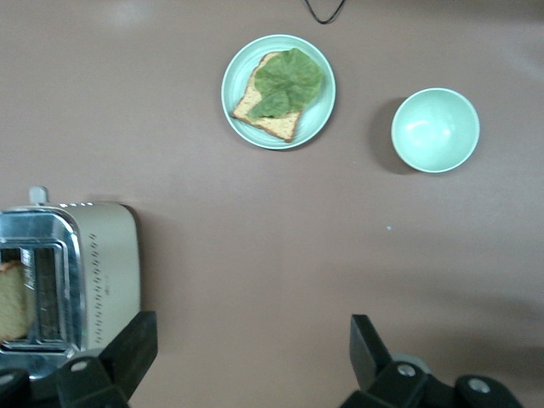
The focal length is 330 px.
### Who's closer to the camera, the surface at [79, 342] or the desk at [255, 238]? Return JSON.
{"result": "surface at [79, 342]"}

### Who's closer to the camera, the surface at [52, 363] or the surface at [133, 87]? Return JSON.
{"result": "surface at [52, 363]"}

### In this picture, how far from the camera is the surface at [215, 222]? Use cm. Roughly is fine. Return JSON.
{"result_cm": 62}

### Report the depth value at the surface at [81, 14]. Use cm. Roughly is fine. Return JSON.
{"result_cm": 63}

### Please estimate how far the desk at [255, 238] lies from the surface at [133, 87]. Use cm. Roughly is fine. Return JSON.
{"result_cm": 37}

